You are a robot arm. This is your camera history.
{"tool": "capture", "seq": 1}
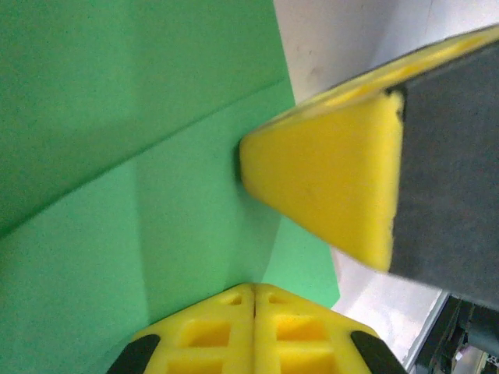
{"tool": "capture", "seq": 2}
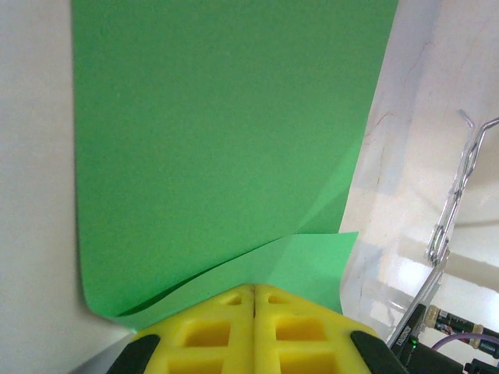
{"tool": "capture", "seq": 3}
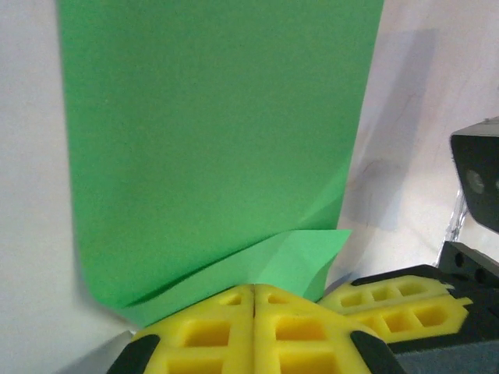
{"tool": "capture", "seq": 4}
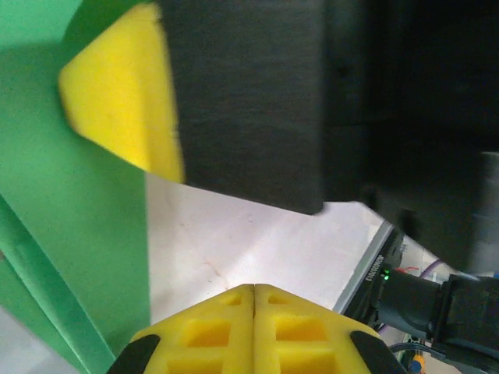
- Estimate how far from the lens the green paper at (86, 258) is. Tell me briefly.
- The depth is 0.093 metres.
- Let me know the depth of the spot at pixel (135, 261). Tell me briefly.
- Roughly 0.107 metres from the viewpoint.
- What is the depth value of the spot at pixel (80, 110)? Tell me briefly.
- It's 0.075 metres away.
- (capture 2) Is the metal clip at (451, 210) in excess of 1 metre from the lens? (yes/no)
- No
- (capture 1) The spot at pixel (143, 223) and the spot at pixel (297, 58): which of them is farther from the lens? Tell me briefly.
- Farther: the spot at pixel (297, 58)
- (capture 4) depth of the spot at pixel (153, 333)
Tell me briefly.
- I'd estimate 0.065 metres.
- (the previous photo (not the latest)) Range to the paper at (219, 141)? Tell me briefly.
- Looks like 0.072 metres.
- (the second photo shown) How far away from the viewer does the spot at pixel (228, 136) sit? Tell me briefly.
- Approximately 0.071 metres.
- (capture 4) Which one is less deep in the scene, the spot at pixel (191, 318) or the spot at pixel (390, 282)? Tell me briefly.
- That's the spot at pixel (191, 318).
